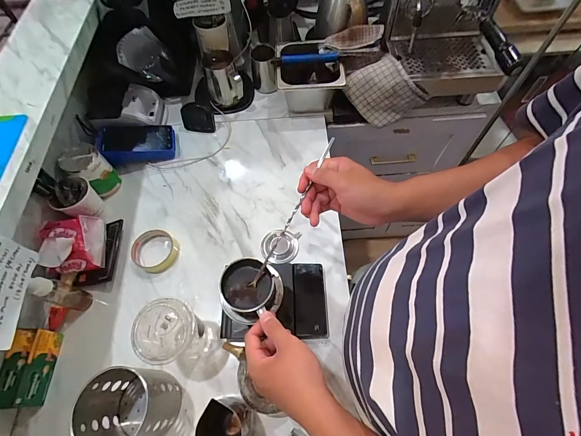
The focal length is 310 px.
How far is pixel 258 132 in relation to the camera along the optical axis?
2.510ft

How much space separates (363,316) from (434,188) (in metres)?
0.181

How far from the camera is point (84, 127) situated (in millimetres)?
697

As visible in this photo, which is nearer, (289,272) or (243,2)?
(289,272)

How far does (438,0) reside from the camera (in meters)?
0.737

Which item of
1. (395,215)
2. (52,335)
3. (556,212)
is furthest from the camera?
(52,335)

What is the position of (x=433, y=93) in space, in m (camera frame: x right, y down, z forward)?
(0.332, -0.290, 0.721)

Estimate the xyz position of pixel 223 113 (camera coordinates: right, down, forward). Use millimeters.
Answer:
(-171, -268, 796)

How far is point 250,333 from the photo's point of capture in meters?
0.401

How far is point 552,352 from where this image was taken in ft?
0.537

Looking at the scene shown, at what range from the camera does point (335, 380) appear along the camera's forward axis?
517 mm

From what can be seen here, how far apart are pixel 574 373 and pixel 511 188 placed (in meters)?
0.127

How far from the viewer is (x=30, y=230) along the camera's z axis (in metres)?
0.575

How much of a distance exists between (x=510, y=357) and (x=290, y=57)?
0.708 m

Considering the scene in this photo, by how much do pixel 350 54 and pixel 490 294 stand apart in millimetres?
676

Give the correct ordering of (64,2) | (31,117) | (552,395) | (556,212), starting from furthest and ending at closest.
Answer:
(64,2) > (31,117) > (556,212) > (552,395)

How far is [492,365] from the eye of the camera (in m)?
0.195

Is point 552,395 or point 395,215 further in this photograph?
point 395,215

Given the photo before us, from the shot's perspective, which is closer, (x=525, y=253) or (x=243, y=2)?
(x=525, y=253)

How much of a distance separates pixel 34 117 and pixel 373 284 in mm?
549

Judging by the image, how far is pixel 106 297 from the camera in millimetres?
602

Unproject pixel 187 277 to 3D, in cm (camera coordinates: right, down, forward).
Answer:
(-20.1, 11.7, 60.9)

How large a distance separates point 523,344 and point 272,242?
48.1 centimetres
